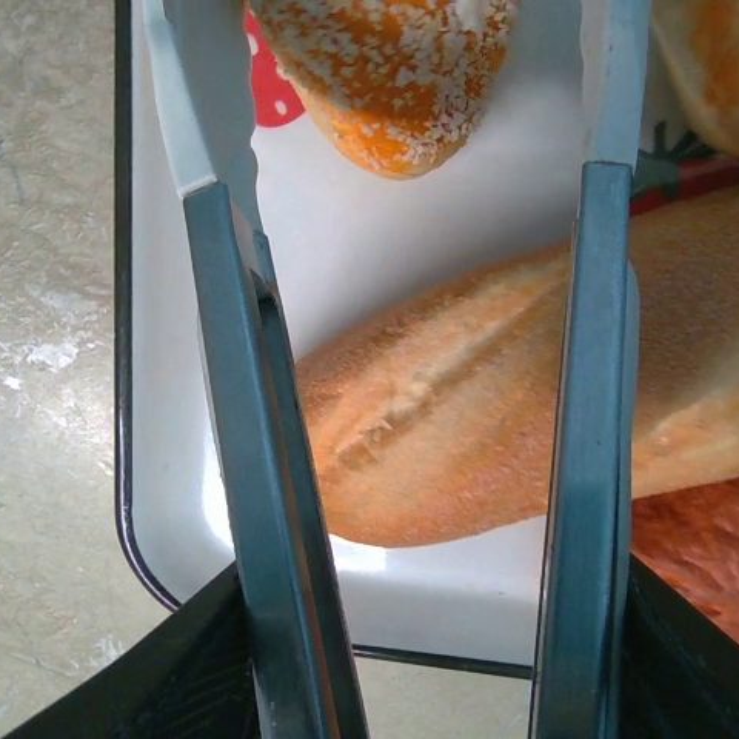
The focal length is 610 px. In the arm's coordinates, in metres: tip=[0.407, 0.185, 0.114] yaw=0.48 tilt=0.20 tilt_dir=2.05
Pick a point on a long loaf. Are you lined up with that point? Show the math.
Long loaf: at (441, 399)
Where the gripper would land: (434, 445)
Gap right in the picture ≈ 0.002 m
Gap up in the picture ≈ 0.010 m
Picture right, in the arm's axes = (cos(yaw), sin(yaw)) = (cos(0.48), sin(0.48)) = (0.887, 0.462)
Picture up, in the arm's axes = (-sin(yaw), cos(yaw)) = (-0.462, 0.887)
Move = gap right · picture right + gap up · picture up = 0.002 · (0.887, 0.462) + 0.010 · (-0.462, 0.887) = (-0.003, 0.010) m
New position = tip + move = (0.407, 0.185) + (-0.003, 0.010) = (0.404, 0.195) m
Length of the move = √((-0.003)² + 0.010²) = 0.010 m
Lined up (within 0.02 m)? 0.010 < 0.02, so yes
